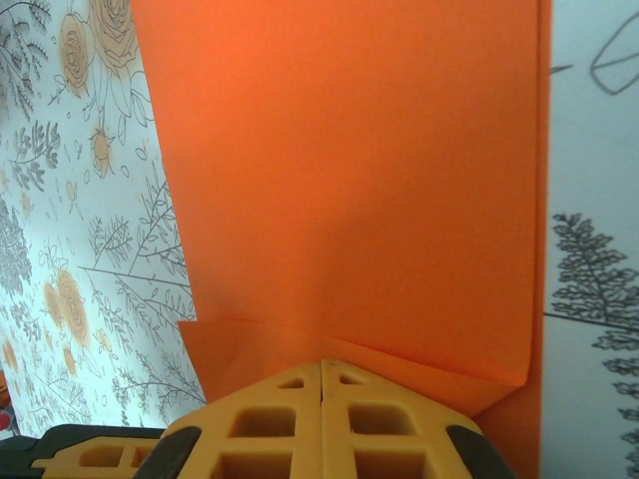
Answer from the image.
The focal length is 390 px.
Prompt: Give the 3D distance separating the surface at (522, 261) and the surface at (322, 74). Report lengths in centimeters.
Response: 4.9

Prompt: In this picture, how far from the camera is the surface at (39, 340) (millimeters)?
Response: 310

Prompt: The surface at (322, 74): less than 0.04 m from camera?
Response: Nope.

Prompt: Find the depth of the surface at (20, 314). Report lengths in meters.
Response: 0.340

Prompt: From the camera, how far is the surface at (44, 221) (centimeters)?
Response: 22.9

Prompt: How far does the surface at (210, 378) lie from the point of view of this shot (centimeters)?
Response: 12.8

